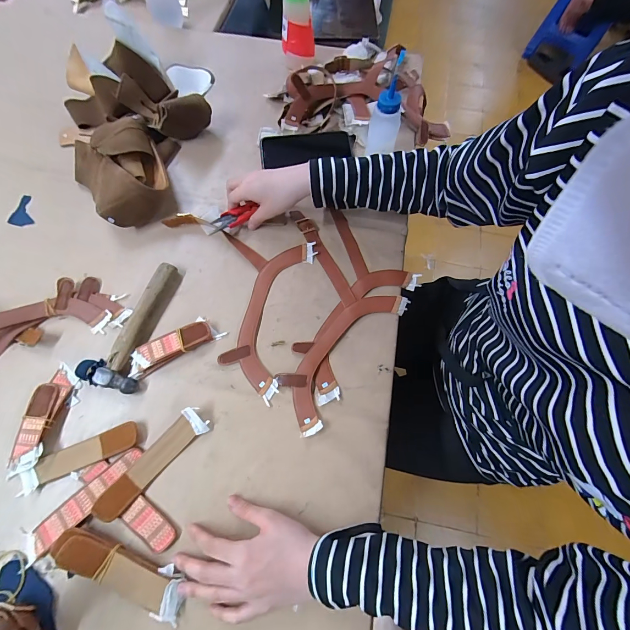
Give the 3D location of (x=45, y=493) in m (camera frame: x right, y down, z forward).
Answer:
(-0.322, 0.214, 0.372)

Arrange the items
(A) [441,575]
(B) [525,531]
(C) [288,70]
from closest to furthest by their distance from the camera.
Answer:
(A) [441,575], (C) [288,70], (B) [525,531]

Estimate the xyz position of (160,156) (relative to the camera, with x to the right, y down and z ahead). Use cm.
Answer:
(-27.0, -27.7, 54.3)

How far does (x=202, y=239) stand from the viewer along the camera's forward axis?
497 millimetres

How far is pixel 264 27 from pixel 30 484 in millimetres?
1174

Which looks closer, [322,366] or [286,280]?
[322,366]

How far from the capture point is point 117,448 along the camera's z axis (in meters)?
0.387

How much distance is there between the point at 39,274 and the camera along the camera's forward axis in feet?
1.535

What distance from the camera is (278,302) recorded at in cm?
46.3

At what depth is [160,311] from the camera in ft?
1.494

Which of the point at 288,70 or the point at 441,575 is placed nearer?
the point at 441,575

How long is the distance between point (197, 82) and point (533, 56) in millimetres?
1997

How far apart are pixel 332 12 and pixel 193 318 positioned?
127.6 centimetres

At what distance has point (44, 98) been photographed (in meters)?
0.570

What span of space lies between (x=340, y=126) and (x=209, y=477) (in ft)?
1.982

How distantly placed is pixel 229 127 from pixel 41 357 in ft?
1.592

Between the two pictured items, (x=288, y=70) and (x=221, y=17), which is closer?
(x=288, y=70)

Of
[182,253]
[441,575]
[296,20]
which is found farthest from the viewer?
[296,20]

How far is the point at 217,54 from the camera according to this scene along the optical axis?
647 millimetres

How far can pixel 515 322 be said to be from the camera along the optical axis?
313mm

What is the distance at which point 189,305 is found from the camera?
0.458 m

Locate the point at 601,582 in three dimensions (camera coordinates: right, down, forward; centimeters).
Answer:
(23.1, 21.7, 25.2)

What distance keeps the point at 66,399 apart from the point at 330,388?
34.6cm
